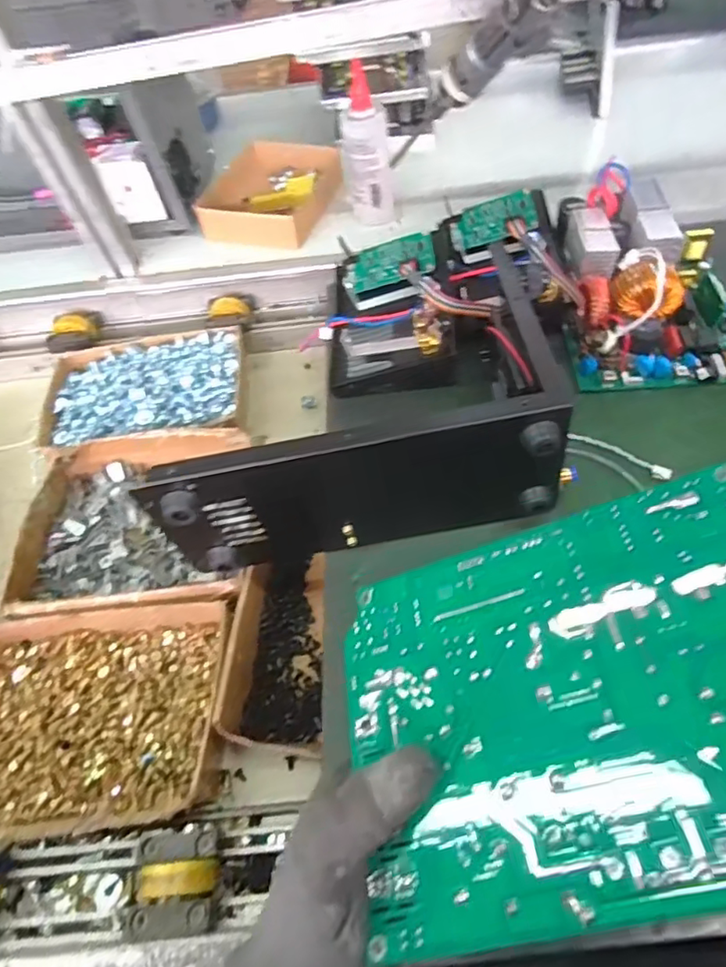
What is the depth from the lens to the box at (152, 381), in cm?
65.5
